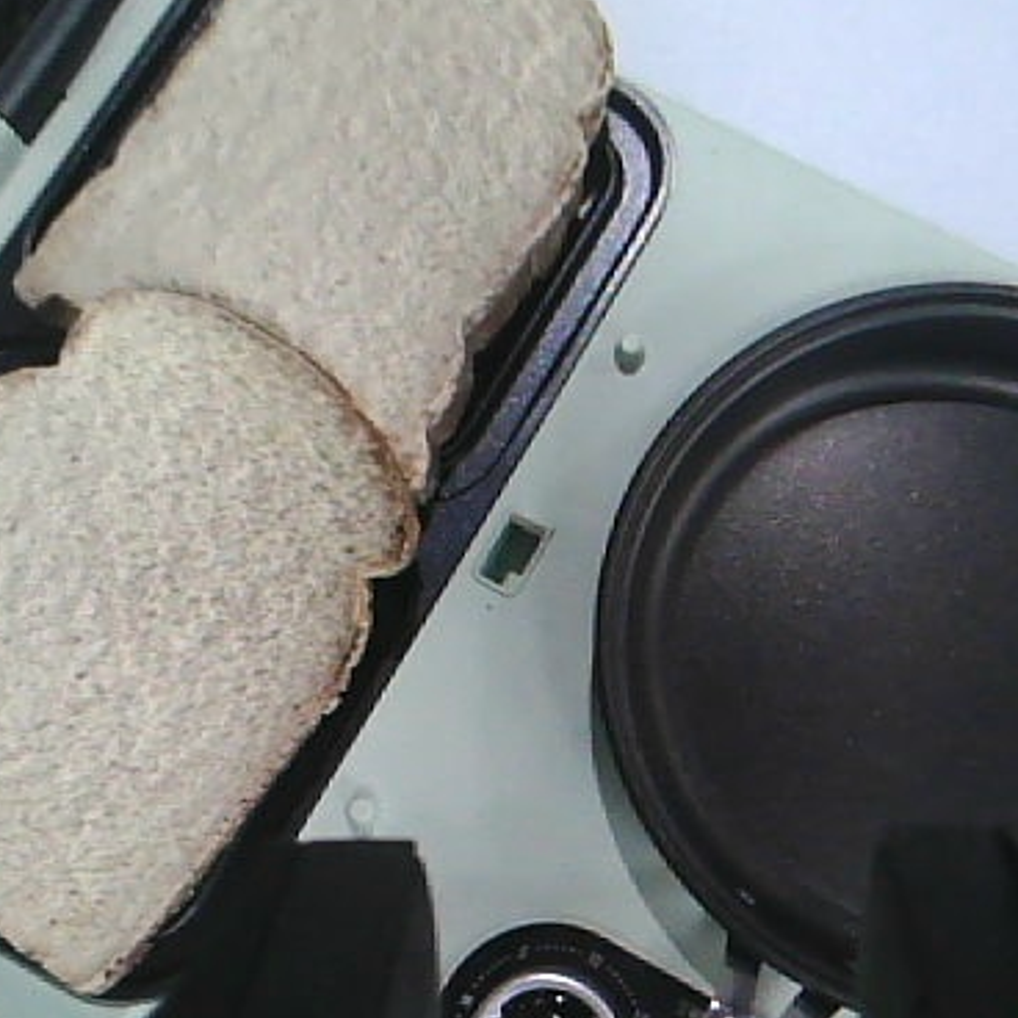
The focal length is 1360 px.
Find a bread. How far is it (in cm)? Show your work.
Position in the image: (355, 161)
Opposite edges: (177, 65), (537, 267)
Apparent size = sqrt((537 - 177)^2 + (267 - 65)^2) = 413 px
True size: about 10.1 cm
Depth = focal length * true size / apparent size = 1360 * 10.1 / 413 = 33.3 cm
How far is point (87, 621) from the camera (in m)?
0.296
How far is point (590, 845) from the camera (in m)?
0.298
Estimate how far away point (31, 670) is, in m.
0.295
